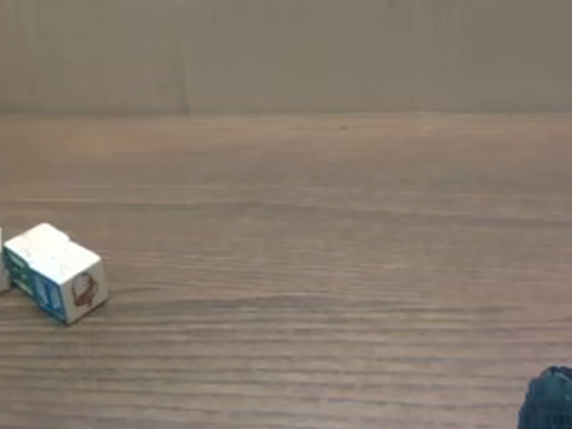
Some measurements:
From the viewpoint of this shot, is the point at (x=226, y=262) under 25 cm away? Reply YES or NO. NO.
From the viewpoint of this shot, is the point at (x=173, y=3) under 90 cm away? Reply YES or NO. YES.
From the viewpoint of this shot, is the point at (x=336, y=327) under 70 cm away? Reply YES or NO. YES.
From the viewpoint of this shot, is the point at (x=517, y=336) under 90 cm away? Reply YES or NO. YES.
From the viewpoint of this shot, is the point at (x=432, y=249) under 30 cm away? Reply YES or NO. NO.
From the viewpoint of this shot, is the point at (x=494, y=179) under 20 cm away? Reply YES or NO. NO.
